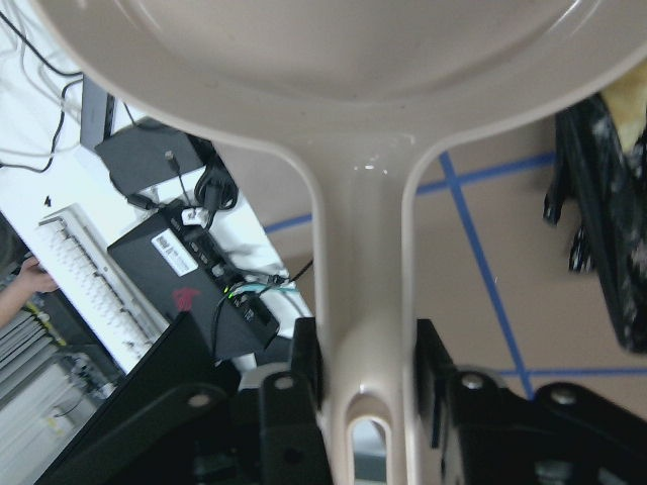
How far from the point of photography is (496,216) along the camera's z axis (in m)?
0.414

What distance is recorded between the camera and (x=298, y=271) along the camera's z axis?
0.534 meters

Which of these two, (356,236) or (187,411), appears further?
(356,236)

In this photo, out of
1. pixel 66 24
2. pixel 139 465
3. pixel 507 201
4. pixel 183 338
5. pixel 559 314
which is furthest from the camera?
pixel 183 338

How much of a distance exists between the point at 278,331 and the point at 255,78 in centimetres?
61.5

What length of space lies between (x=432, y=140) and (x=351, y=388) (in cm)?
7.5

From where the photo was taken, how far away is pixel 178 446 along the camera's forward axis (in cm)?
8.8

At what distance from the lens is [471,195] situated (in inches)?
16.20

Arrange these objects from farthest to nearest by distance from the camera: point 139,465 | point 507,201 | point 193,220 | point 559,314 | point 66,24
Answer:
point 193,220 > point 559,314 > point 507,201 > point 66,24 > point 139,465

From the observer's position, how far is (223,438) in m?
0.096

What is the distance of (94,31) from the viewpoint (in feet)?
0.455

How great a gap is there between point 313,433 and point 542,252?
38.8 cm

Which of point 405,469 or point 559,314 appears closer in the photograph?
point 405,469

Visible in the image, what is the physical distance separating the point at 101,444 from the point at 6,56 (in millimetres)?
760

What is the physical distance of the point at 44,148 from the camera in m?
0.713

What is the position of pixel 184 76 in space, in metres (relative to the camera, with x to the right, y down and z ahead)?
(-0.048, -0.055, 0.156)

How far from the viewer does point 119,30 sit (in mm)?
149

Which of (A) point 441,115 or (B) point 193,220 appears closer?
(A) point 441,115

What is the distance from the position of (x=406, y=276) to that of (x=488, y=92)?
0.068 m

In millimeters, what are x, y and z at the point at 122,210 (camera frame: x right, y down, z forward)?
(-310, -47, 707)

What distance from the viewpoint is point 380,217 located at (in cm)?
13.3

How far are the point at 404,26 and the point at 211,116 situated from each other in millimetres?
75

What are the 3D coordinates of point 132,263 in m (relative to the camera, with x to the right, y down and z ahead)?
(-0.307, 0.034, 0.737)
